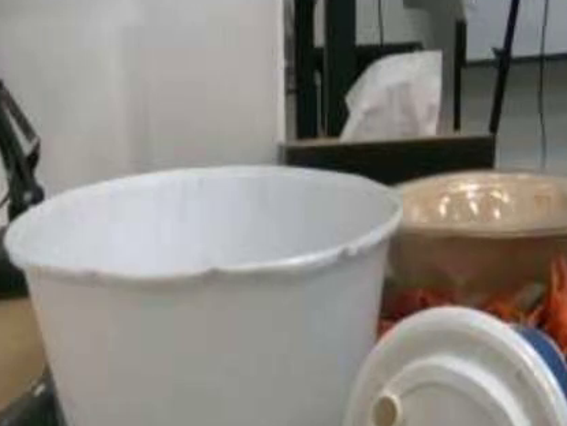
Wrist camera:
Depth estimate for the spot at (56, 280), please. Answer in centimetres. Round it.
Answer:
31 centimetres
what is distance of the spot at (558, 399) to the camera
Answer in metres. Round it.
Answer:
0.22 metres
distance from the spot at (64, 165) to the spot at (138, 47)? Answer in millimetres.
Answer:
140 millimetres
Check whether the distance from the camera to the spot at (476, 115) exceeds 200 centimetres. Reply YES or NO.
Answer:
YES
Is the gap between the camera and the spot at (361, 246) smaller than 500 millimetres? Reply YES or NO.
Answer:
YES
